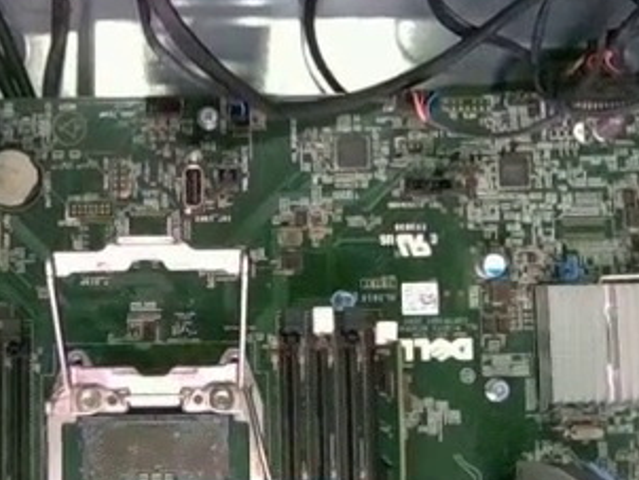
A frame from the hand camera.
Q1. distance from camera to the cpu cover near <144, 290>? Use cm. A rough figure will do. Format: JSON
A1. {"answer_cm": 29}

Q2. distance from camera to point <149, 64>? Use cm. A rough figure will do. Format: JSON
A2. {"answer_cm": 32}

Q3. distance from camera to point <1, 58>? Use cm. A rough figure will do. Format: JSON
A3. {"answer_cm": 30}

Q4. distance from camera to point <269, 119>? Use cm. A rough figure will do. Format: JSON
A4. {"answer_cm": 31}

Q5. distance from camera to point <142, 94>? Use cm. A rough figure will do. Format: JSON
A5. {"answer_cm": 31}

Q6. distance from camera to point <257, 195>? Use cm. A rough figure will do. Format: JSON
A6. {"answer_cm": 30}

